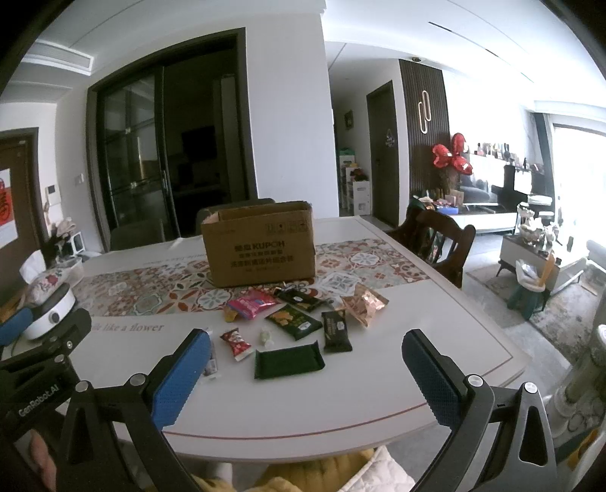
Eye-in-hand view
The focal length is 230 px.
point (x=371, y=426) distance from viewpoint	0.20 m
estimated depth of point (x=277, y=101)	1.37 m
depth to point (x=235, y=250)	0.46 m
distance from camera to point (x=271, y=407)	0.23 m
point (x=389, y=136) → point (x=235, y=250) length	3.19 m
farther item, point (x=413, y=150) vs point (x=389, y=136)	point (x=389, y=136)
